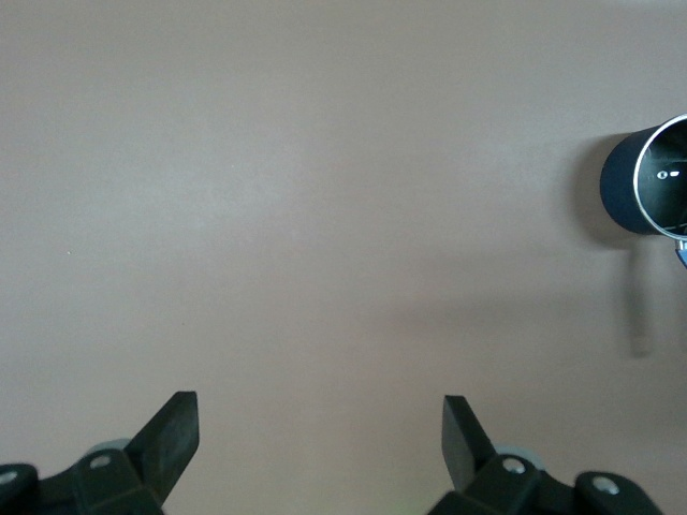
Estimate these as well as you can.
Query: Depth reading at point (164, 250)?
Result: 642 mm
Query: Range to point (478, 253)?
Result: 647 mm
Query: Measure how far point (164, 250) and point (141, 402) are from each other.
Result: 251 mm
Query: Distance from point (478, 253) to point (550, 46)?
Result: 327 mm
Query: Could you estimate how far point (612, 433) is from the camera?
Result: 678 mm
